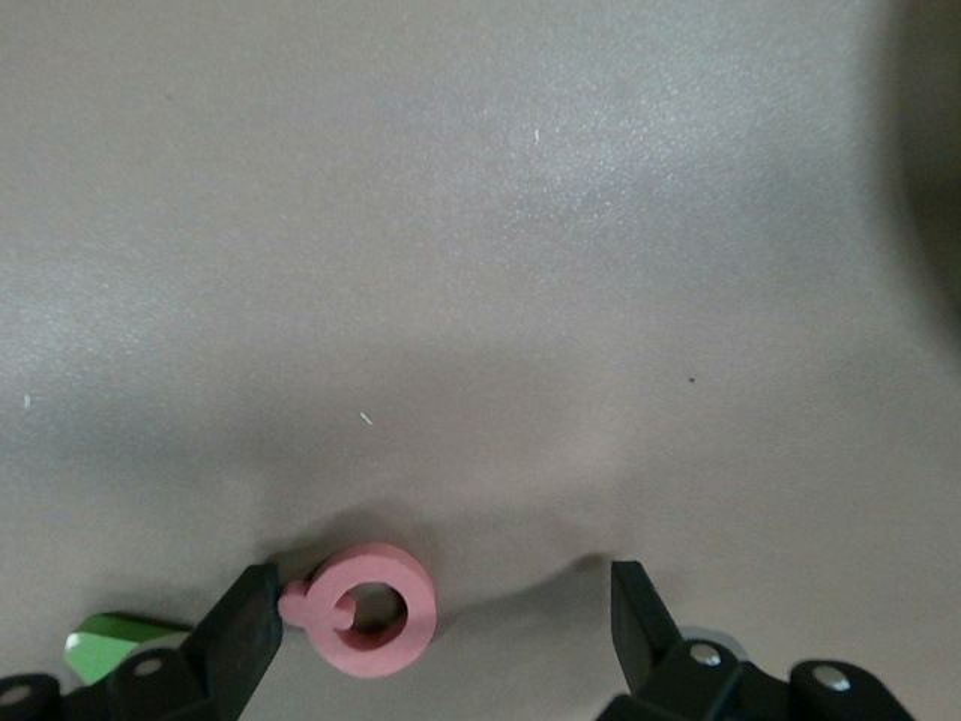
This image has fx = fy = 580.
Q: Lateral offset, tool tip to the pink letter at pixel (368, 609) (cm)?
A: Left 1.9 cm.
